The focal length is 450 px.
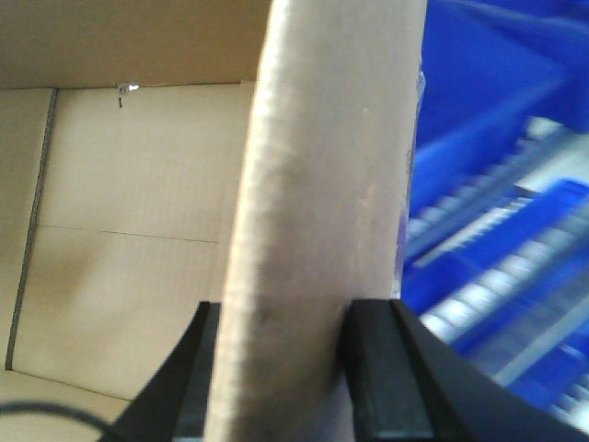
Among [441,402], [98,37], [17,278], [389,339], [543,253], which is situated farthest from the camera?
[543,253]

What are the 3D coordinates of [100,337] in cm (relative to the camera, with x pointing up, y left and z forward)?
(-10.6, 15.6, 37.1)

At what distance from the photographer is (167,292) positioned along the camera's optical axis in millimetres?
358

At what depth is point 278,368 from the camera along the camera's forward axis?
0.077 metres

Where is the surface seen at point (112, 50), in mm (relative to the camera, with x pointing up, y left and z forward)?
(114, 133, 337)

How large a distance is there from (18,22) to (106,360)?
25.4cm

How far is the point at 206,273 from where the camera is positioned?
0.352 m

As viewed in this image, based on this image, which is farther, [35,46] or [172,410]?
[35,46]

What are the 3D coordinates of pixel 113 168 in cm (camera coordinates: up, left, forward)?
(3.2, 15.6, 39.7)

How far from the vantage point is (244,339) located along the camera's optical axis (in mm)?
72

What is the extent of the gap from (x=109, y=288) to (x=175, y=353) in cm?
31.6

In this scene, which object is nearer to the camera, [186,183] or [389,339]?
[389,339]

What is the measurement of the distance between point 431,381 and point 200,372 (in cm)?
4.0

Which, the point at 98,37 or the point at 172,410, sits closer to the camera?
the point at 172,410

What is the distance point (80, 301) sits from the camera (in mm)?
385

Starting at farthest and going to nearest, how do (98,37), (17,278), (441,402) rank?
(17,278)
(98,37)
(441,402)

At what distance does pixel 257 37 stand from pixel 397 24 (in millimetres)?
180

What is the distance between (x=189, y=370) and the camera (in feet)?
0.279

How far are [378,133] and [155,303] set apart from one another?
28.4 cm

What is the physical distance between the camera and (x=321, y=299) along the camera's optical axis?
0.090 m

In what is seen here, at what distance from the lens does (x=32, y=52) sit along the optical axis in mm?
350

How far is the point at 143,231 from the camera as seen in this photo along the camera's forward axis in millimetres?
376

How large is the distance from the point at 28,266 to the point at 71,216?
0.059m
